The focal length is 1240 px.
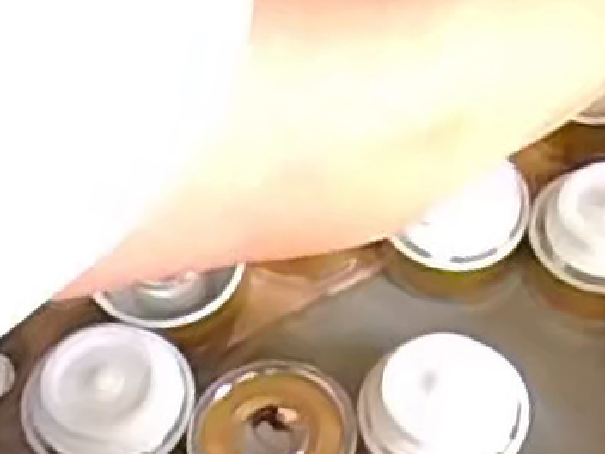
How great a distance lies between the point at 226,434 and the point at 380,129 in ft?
0.697

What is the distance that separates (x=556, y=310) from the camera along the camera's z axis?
0.565m

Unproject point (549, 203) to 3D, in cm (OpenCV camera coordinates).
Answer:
(11.0, -1.0, 54.7)

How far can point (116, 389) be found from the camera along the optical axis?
1.630 feet

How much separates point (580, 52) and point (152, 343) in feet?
0.712

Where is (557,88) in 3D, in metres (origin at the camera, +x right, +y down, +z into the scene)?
(0.079, -0.043, 0.381)

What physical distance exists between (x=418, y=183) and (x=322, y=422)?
0.560 ft

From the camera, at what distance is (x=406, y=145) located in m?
0.334

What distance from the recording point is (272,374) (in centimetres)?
50.4

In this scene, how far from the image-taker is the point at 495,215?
54.7 cm

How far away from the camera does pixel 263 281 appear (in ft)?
1.896

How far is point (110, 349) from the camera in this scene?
50.3cm

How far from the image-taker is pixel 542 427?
1.739ft

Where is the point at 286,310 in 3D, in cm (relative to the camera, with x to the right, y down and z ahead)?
(-0.7, 3.9, 57.6)

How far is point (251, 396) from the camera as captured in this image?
500 mm
